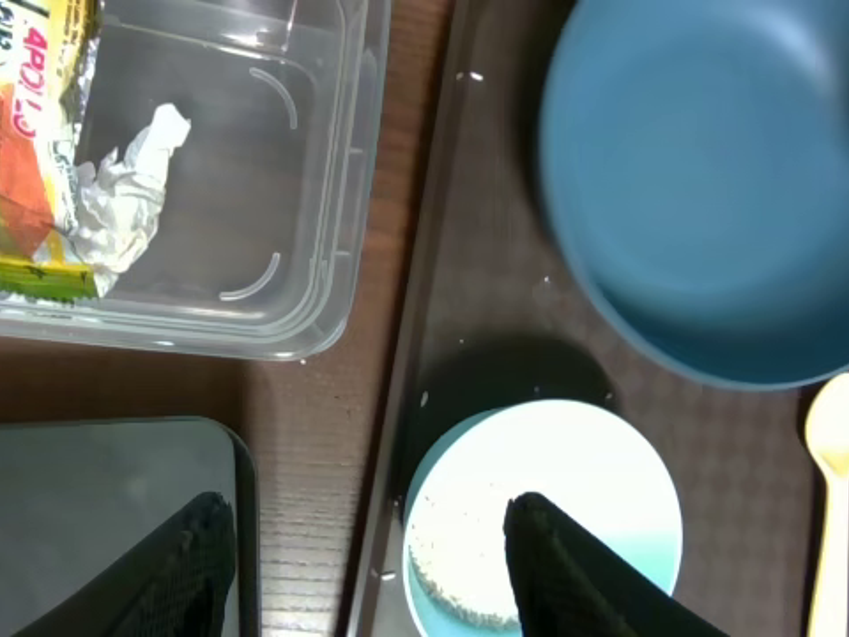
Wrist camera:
To grasp the yellow spoon located at [835, 407], the jaws have to slide right.
The yellow spoon located at [835, 407] lies ahead of the gripper tips, along the gripper axis, by 18 cm.
